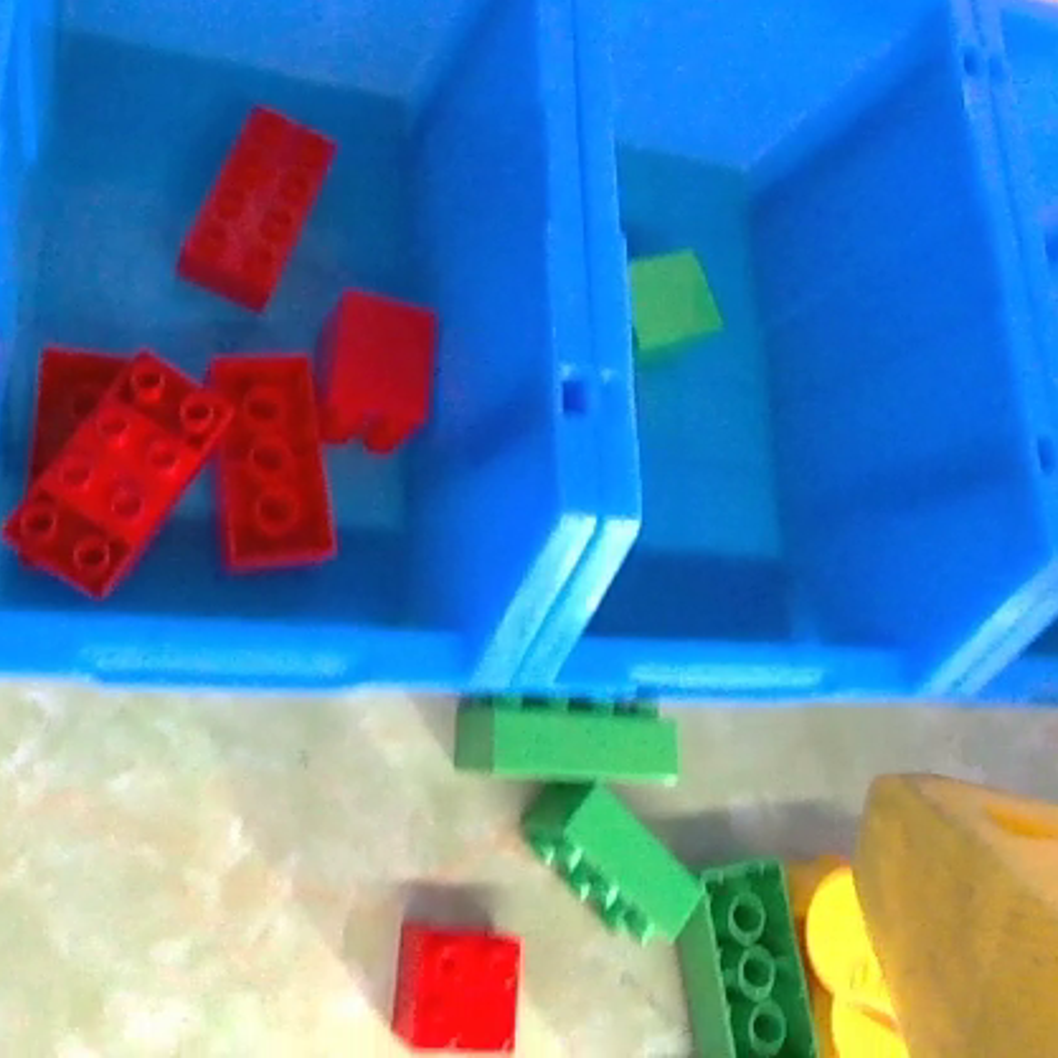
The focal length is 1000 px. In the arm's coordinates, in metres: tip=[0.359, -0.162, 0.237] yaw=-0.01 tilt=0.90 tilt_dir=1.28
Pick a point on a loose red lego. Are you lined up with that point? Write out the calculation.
Loose red lego: at (457, 983)
Where the gripper would land if it went straight down: (168, 781)
Gap right in the image ≈ 0.084 m
Gap up in the image ≈ -0.053 m
Image right, in the arm's axes = (cos(yaw), sin(yaw)) = (cos(-0.01), sin(-0.01)) = (1.000, -0.010)
Image up, in the arm's axes = (-sin(yaw), cos(yaw)) = (0.010, 1.000)
Move = gap right · image right + gap up · image up = 0.084 · (1.000, -0.010) + (-0.053) · (0.010, 1.000) = (0.083, -0.054) m
Goal = tip + move = (0.359, -0.162) + (0.083, -0.054) = (0.442, -0.216) m
Distance to move = √(0.083² + (-0.054)²) = 0.099 m
Lined up (within 0.02 m)? 0.099 ≥ 0.02, so no
